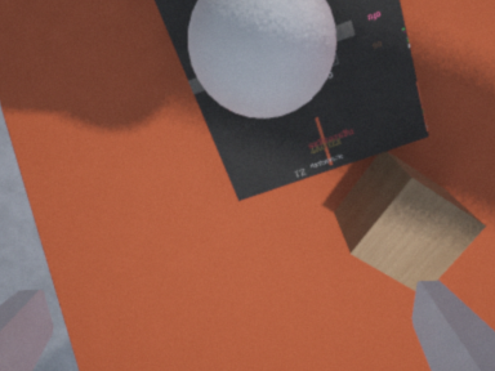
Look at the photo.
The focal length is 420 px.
What's the horizontal offset of the ball from the tool tip in this view?
right 0.008 metres
Figure out the three-component gripper-frame offset to the book.
right 0.059 metres, up 0.028 metres and forward 0.146 metres
How far away from the viewer does the ball sit?
~0.160 metres
Along the hand's own axes, what displacement gets it to the point at (257, 352)?
right 0.002 metres, down 0.169 metres and forward 0.153 metres
As seen by the hand camera, should the hand move up or down to line up on the ball?
up
how far is the cube away from the gripper tips
~0.139 metres
